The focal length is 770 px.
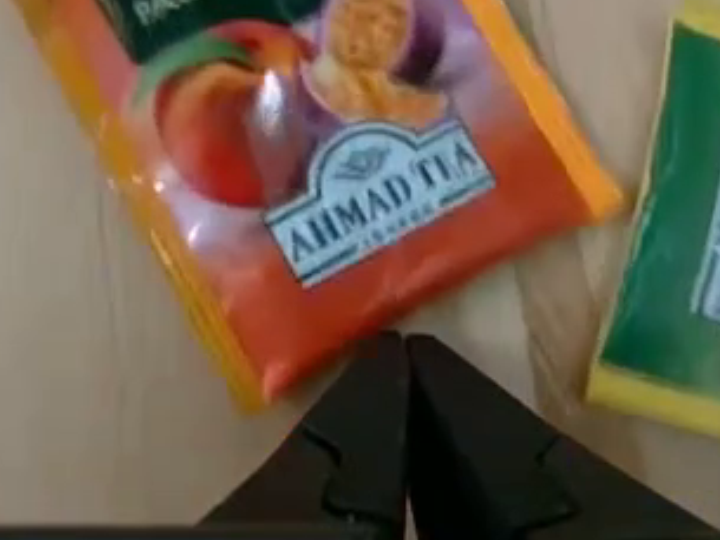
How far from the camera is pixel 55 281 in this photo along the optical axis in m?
0.10

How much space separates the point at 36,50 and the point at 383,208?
0.05 metres

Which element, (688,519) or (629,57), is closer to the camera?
(688,519)

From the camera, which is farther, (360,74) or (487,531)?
(360,74)

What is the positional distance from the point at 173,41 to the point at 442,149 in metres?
0.04

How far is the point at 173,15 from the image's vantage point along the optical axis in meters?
0.10

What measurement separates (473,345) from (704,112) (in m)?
0.05

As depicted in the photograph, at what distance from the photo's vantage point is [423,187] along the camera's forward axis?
4.14 inches

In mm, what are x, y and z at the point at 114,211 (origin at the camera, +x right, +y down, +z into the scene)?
(-34, -8, 104)

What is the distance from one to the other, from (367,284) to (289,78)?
30mm

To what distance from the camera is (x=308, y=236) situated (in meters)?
0.10

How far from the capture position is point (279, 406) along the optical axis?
10.3cm

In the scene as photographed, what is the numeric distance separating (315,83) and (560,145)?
0.117 feet

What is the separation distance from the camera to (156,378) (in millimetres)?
101

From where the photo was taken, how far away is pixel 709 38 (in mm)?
114

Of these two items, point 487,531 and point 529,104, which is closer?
point 487,531

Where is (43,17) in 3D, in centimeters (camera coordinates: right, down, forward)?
(-4.4, -3.5, 10.4)

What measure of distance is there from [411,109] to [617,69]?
0.110 ft

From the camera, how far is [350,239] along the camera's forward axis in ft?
0.34

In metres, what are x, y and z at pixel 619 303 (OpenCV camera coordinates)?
(0.036, 0.005, 0.108)

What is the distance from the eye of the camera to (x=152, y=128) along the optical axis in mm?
103
